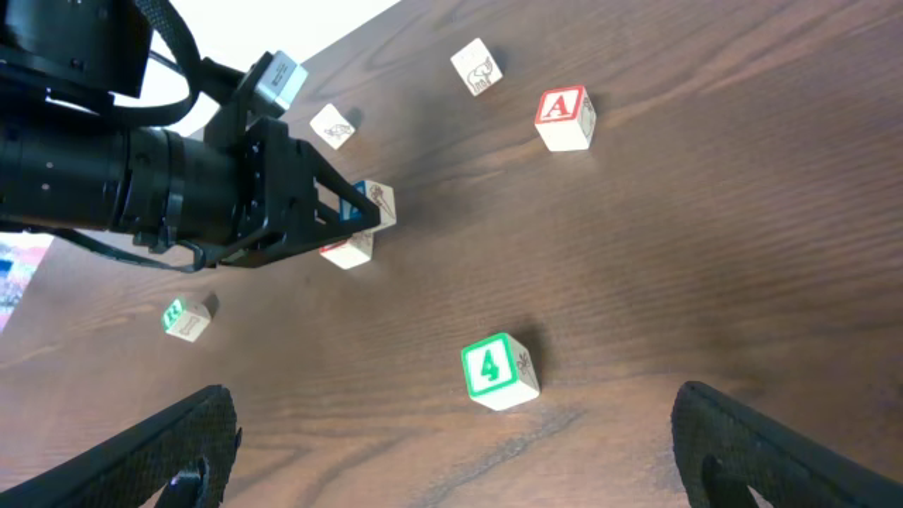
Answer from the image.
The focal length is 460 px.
**Question:** Range to the block near (x=502, y=385)?
A) 24 centimeters
B) 48 centimeters
**Answer:** A)

**Question:** How wide should I open the fingers to get around the block near (x=502, y=385)?
A) 4 centimeters
B) 6 centimeters
**Answer:** A)

